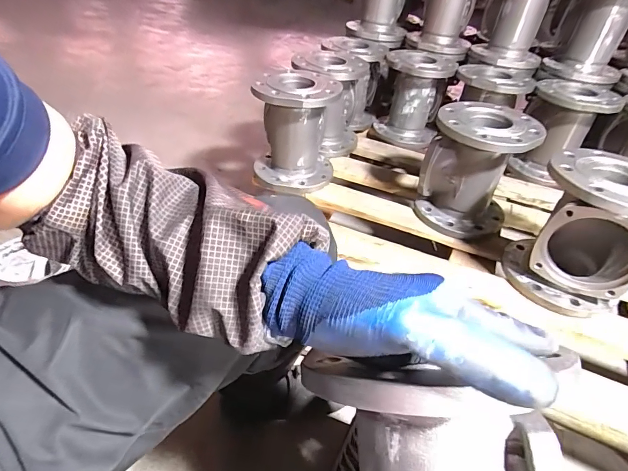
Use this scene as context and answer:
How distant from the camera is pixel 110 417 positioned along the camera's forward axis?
0.301 meters

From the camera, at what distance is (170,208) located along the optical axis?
0.263 metres

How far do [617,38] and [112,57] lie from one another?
2.277 m

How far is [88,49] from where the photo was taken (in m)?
2.174

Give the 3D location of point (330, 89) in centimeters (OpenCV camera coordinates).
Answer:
(3.4, -30.4, 79.3)

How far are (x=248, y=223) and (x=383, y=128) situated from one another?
101.2cm

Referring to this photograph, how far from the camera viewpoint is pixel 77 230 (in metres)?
0.260

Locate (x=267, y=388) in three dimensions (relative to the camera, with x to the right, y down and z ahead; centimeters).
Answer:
(-7.0, 23.0, 57.1)

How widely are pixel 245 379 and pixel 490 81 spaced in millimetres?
869

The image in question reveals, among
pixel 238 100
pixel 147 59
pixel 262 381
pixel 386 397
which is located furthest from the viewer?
pixel 147 59

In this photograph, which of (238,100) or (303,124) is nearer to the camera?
(303,124)

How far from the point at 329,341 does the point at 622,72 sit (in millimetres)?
1183

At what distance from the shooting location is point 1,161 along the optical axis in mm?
203

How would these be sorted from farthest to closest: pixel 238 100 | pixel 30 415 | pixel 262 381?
pixel 238 100, pixel 262 381, pixel 30 415

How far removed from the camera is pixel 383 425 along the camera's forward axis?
0.253 meters

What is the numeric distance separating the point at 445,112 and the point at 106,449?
742 millimetres

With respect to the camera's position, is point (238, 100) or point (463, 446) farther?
point (238, 100)

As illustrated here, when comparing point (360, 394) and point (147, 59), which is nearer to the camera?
point (360, 394)

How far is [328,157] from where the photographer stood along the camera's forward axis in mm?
1021

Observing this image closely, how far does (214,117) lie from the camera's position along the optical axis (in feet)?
5.451

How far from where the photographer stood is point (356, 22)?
119.8 centimetres

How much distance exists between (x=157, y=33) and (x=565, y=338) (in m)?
2.498

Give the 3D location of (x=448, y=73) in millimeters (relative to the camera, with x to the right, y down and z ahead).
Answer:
(340, -409, 960)
